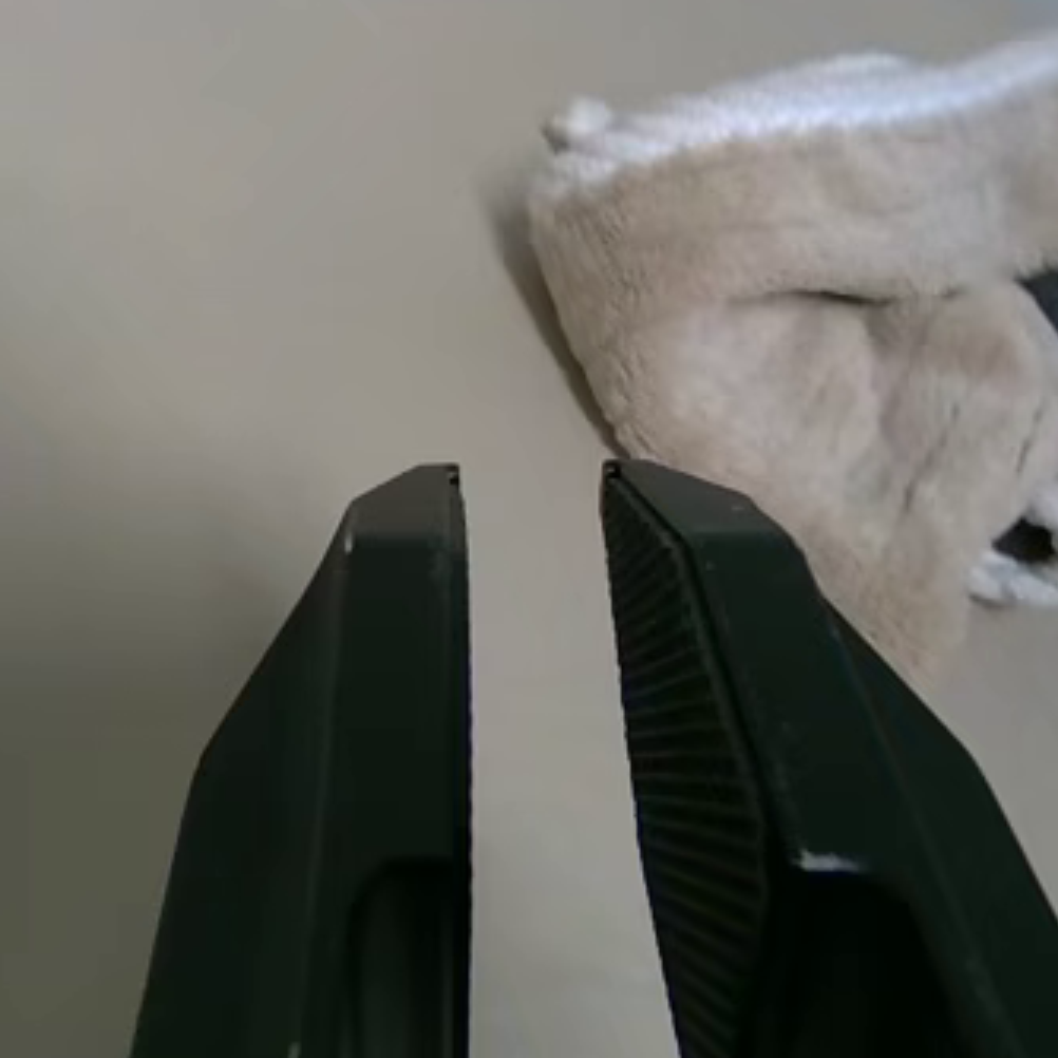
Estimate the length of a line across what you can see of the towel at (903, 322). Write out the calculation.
True size ≈ 11.5 cm
Edges: (797, 70), (1023, 604)
Size in pixels = √((1023 − 797)² + (604 − 70)²) = 580 px
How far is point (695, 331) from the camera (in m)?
0.218
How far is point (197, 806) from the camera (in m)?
0.066
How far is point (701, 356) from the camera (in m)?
0.218
